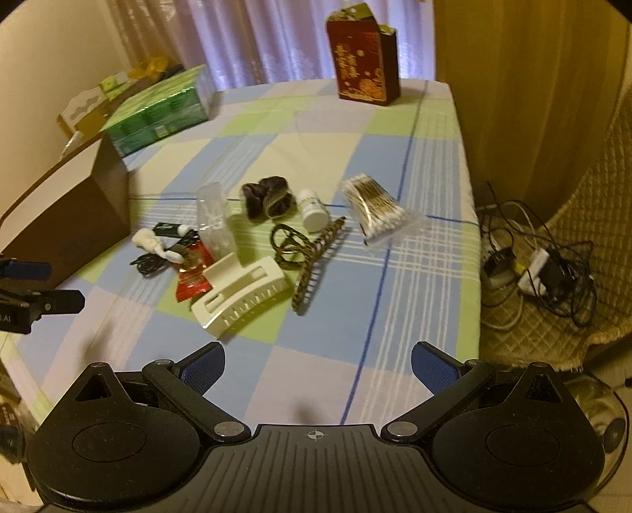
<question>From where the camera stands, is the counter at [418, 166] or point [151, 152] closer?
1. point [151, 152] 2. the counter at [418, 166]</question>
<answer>2</answer>
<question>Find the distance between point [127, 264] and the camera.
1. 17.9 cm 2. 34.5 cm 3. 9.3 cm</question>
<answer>2</answer>
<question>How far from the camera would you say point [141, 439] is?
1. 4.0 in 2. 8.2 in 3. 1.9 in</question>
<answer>3</answer>
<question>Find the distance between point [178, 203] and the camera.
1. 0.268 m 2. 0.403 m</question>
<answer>2</answer>
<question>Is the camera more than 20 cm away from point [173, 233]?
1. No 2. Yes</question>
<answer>2</answer>
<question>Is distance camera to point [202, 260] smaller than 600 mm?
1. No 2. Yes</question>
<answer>2</answer>
